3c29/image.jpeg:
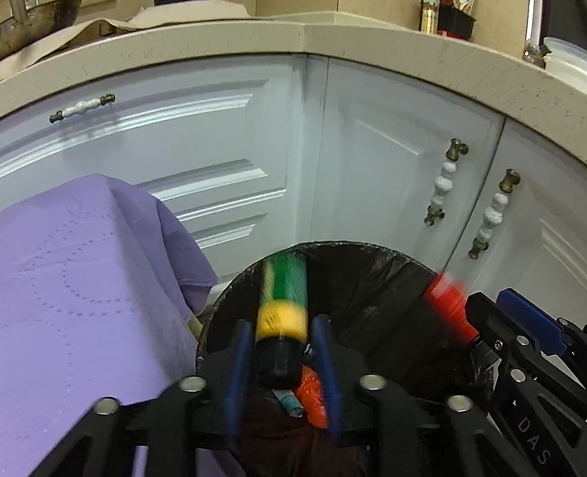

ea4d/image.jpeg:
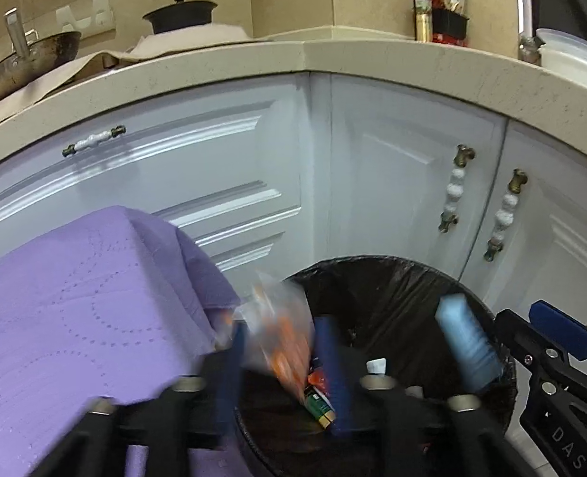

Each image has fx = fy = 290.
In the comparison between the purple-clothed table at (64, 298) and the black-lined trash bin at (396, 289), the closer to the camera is the purple-clothed table.
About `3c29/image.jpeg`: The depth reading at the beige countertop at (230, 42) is 402 mm.
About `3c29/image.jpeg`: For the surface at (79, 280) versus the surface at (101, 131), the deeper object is the surface at (101, 131).
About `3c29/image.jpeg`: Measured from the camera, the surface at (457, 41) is 220 mm away.
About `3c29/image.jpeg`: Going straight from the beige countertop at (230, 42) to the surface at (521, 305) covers 516 mm.
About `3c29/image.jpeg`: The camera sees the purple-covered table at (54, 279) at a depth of 168 mm.
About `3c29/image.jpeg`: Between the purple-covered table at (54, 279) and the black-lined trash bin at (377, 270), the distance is 328 mm.
